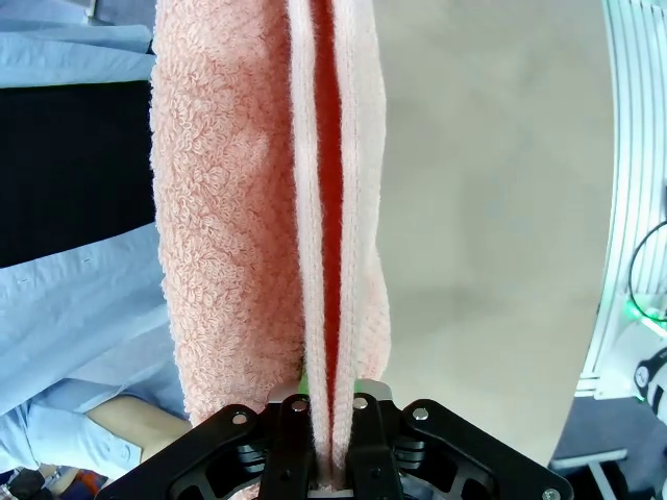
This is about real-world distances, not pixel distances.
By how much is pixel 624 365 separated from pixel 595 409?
4.191 feet

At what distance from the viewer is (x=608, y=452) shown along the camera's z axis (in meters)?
1.483

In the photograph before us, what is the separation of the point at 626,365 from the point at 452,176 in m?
0.530

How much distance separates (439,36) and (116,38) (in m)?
0.403

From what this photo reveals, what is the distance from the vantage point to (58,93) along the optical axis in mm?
305

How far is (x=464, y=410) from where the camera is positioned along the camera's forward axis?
0.537m

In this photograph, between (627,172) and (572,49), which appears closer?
(572,49)

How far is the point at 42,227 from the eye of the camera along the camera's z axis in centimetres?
31.4

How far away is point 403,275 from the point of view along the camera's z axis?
1.639 ft

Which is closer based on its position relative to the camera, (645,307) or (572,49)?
(572,49)

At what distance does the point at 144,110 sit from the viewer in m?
0.417

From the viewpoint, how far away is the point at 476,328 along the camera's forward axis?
0.501m

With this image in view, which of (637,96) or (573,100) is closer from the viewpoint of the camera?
(573,100)

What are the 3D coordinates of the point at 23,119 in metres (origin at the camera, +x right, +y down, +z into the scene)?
(-0.314, -0.139, 0.272)

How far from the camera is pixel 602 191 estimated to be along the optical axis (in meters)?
0.421

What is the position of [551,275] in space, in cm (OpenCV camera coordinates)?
(30.2, 2.7, 46.3)

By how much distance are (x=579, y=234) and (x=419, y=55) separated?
1.053 ft

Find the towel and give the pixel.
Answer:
(272, 208)
